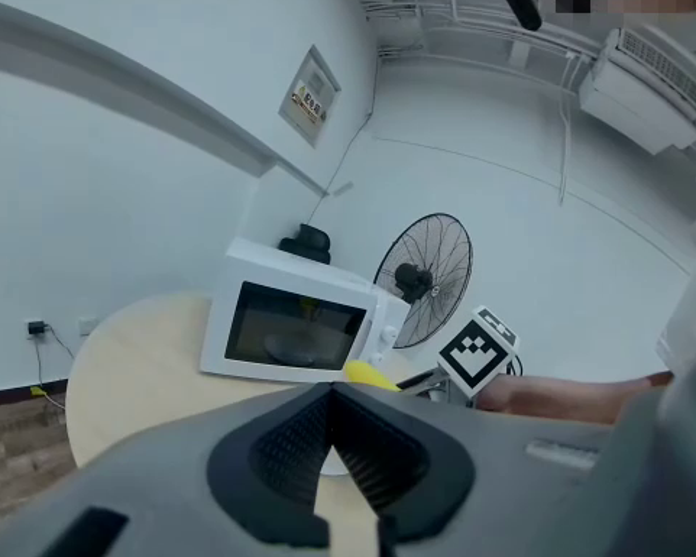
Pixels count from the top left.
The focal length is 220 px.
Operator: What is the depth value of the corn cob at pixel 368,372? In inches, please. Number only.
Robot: 11.9
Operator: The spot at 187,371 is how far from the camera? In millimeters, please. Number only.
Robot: 349
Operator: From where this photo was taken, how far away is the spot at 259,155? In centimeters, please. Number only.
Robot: 120.0
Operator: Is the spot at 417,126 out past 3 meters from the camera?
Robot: No.
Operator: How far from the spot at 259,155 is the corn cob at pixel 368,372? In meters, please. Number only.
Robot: 1.408
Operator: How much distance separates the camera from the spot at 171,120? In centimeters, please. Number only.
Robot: 66.9
